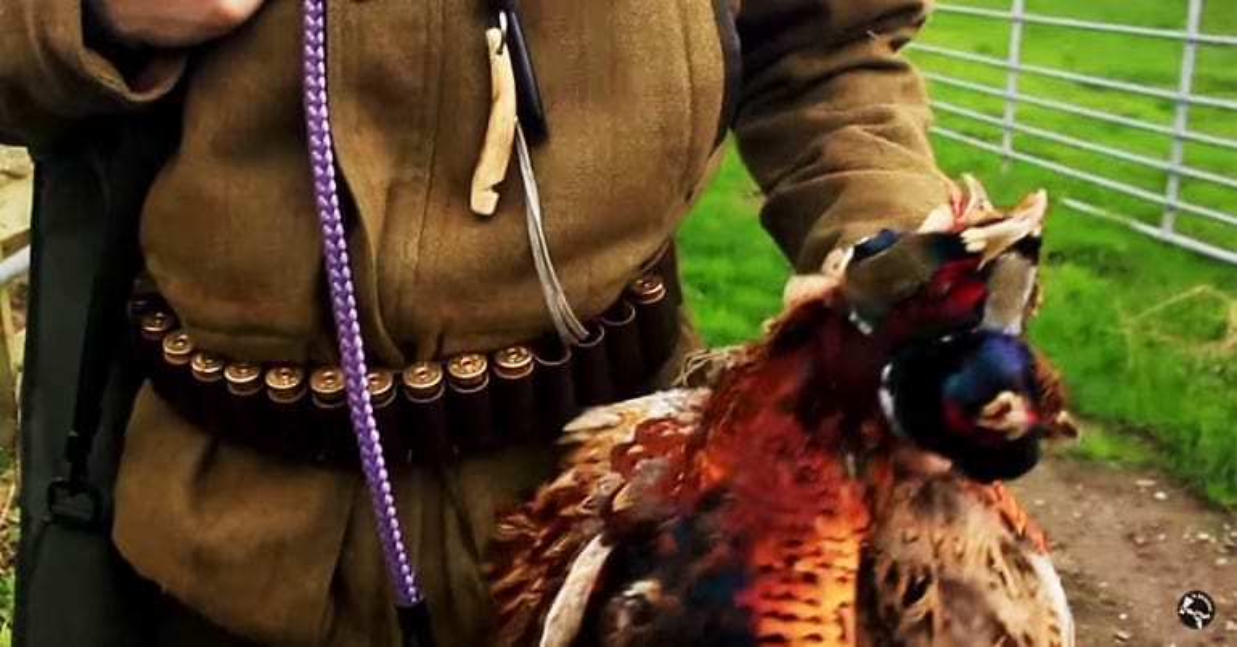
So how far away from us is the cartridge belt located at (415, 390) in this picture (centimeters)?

136.1 centimeters

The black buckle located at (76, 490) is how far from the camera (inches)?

57.7 inches

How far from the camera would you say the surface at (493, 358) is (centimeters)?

138.7 centimeters

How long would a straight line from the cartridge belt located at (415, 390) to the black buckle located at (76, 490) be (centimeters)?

23.7 centimeters

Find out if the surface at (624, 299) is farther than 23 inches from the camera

yep

